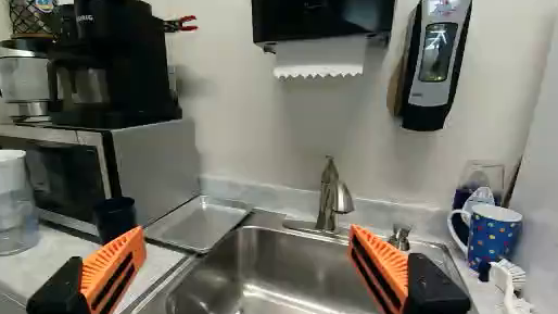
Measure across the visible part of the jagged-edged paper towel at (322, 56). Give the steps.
True span: about 19.8 cm
Opposite edges: (275, 58), (363, 56)
Apparent span = sqrt((363 - 275)^2 + (58 - 56)^2) = 88 px
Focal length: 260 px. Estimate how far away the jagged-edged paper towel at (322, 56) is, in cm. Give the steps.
Distance = focal length * true span / apparent span = 260 * 19.8 / 88 = 58.5 cm
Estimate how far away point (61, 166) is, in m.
0.708
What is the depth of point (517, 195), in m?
0.593
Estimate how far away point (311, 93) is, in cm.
80.2
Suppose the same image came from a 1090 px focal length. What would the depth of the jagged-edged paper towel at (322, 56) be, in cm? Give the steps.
Distance = focal length * true span / apparent span = 1090 * 19.8 / 88 = 245.2 cm
